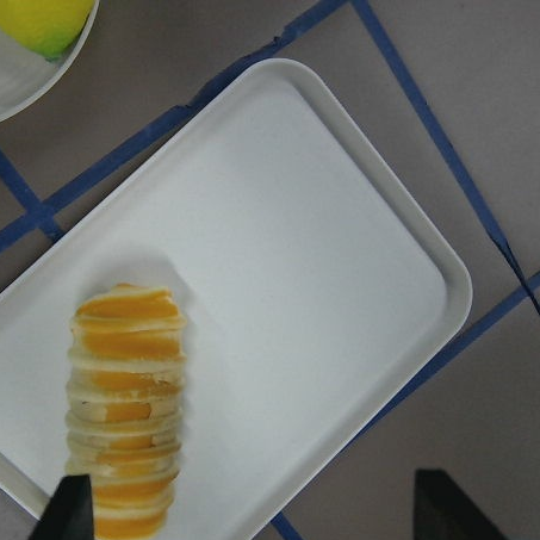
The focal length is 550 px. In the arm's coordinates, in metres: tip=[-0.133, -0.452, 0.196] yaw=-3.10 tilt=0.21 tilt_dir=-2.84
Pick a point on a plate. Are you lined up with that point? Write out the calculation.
Plate: pixel (318, 289)
Where the gripper would land: (176, 374)
Error right in the image ≈ 0.099 m
Error up in the image ≈ 0.044 m
Image right, in the arm's axes = (cos(yaw), sin(yaw)) = (cos(-3.10), sin(-3.10)) = (-0.999, -0.042)
Image up, in the arm's axes = (-sin(yaw), cos(yaw)) = (0.042, -0.999)
Move = error right × image right + error up × image up = 0.099 × (-0.999, -0.042) + 0.044 × (0.042, -0.999) = (-0.097, -0.048) m
New position = tip + move = (-0.133, -0.452) + (-0.097, -0.048) = (-0.230, -0.500) m
Length of the move = √((-0.097)² + (-0.048)²) = 0.108 m
Lined up (within 0.02 m)? 0.108 ≥ 0.02, so no
